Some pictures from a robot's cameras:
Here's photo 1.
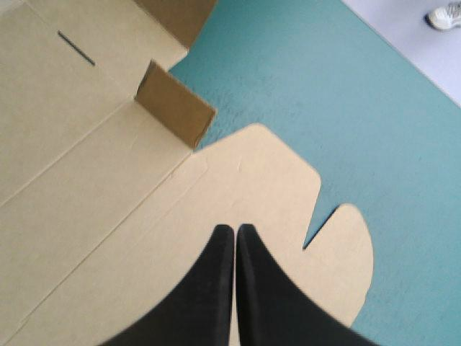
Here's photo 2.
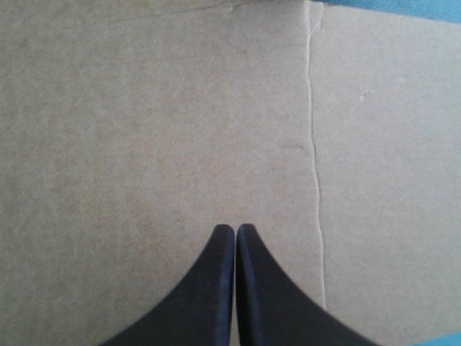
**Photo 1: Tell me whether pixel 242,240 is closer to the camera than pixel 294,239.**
Yes

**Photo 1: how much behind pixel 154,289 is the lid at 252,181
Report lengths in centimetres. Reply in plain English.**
Taking pixel 154,289 as the reference, the lid at 252,181 is farther away by 6.5 cm.

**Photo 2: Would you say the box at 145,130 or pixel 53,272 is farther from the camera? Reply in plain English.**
Of the box at 145,130 and pixel 53,272, the more remote from the camera is the box at 145,130.

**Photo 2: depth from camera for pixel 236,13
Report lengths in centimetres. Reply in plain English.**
From the lens, pixel 236,13 is about 35.6 cm away.

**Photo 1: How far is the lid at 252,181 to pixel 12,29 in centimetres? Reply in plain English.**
The segment joining the lid at 252,181 and pixel 12,29 has a length of 33.6 cm.

